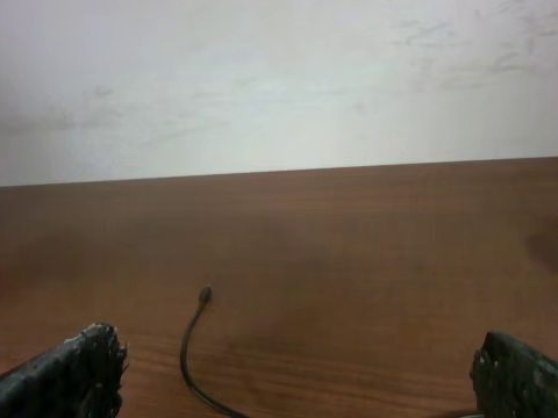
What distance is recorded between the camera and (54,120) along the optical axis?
2.550 ft

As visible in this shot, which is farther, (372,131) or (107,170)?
(107,170)

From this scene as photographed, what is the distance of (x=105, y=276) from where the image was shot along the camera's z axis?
1.573ft

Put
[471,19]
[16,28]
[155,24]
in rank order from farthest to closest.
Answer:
1. [16,28]
2. [155,24]
3. [471,19]

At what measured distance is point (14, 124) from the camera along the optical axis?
2.667 feet

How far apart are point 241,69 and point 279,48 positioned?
7.4 centimetres

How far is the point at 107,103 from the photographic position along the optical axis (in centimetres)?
72.2

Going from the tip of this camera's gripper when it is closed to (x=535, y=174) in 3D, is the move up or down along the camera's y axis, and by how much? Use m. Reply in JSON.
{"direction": "up", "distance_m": 0.081}

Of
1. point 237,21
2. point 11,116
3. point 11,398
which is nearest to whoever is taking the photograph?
point 11,398

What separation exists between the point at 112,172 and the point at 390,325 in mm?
676

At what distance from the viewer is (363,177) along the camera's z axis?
59.0cm

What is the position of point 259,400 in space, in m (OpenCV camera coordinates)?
(-0.014, 0.142, 0.281)

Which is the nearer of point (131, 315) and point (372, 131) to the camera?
point (131, 315)

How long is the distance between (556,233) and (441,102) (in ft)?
0.844

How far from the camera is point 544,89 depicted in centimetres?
49.8

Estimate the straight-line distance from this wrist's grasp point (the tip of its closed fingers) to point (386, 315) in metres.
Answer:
0.257

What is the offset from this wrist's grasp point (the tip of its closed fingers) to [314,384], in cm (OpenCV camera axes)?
(2.1, 9.8, 18.7)

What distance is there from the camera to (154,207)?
64.4cm

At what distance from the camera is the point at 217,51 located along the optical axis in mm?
611

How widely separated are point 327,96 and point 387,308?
0.373 metres

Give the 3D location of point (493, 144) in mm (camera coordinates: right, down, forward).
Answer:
(327, -98, 553)

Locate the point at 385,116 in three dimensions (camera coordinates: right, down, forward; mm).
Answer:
(168, -145, 582)

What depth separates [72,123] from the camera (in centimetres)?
76.9

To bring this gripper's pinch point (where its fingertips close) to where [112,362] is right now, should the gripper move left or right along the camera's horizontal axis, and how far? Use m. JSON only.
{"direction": "left", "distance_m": 0.046}

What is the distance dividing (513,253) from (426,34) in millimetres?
327

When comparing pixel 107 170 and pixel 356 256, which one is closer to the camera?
pixel 356 256

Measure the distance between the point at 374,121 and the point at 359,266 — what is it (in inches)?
11.34
